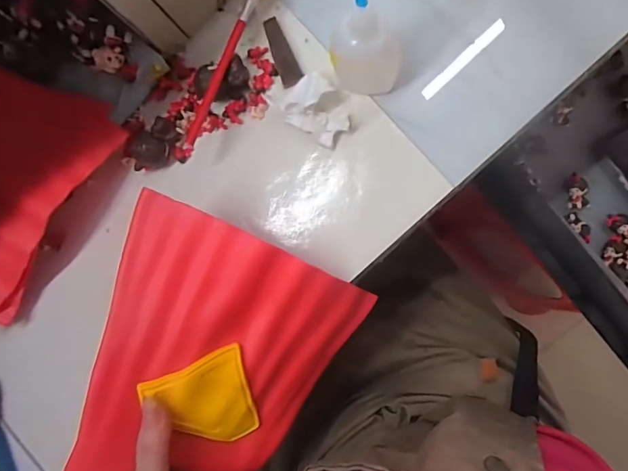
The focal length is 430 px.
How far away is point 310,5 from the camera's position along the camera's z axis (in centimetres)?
33.9

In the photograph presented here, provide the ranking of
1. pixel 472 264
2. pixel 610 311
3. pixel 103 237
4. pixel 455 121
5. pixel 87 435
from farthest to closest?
pixel 472 264, pixel 610 311, pixel 103 237, pixel 455 121, pixel 87 435

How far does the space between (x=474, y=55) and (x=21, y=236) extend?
0.34 m

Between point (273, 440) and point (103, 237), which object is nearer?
point (273, 440)

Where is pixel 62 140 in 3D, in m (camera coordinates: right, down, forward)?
(-0.197, -0.073, 0.363)

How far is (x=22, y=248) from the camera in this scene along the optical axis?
0.32 meters

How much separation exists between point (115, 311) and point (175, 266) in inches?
1.79

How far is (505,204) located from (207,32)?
37.2 centimetres

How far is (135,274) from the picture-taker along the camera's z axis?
28.3 cm

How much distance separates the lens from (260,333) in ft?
0.99

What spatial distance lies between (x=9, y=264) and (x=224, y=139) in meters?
0.18

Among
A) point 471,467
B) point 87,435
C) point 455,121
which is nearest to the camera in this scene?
point 471,467

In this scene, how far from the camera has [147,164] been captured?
0.34m

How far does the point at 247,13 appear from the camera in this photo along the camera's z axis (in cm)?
32.7

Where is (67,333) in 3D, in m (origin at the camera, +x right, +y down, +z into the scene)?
(-0.204, 0.083, 0.369)

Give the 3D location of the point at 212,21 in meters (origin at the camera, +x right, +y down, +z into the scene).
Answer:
(-0.076, -0.162, 0.350)

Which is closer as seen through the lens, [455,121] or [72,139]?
[455,121]

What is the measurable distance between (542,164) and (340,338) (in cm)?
40.4

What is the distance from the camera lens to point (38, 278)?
35.5cm

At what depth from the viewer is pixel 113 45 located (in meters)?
0.33

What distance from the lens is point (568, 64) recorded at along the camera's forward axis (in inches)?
11.78

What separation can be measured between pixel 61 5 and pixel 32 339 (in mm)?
256

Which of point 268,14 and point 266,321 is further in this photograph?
point 268,14
